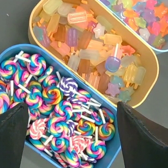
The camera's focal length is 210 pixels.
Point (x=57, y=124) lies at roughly 0.27 m from the camera.
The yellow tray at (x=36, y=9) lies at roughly 0.26 m from the camera.
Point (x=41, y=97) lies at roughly 0.27 m from the camera.
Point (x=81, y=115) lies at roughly 0.28 m from the camera.
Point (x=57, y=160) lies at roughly 0.27 m from the camera.
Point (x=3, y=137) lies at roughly 0.10 m from the camera.
